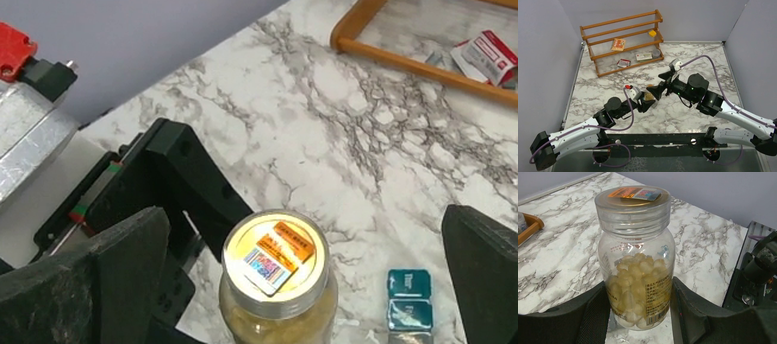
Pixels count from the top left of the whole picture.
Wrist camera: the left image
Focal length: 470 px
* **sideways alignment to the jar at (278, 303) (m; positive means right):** -0.010
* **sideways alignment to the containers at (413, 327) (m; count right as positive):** 0.084
